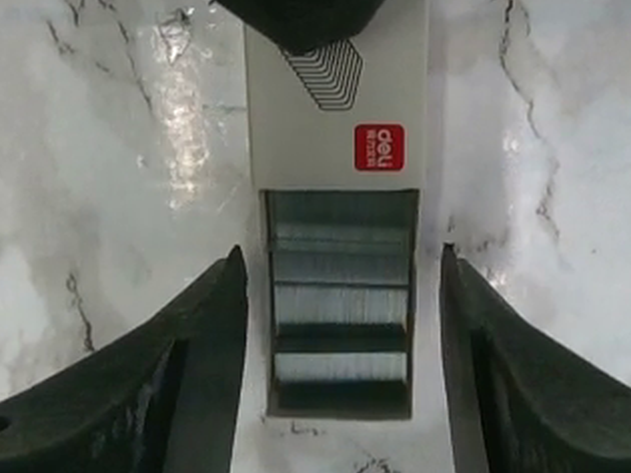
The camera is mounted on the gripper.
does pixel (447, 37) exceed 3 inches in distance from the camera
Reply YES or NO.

YES.

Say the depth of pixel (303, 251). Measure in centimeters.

14.8 centimeters.

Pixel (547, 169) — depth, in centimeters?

15.0 centimeters.

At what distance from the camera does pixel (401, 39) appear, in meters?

0.126 meters.

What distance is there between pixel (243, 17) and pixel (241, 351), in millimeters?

71 millimeters.

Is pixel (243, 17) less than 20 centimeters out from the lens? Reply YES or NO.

YES.

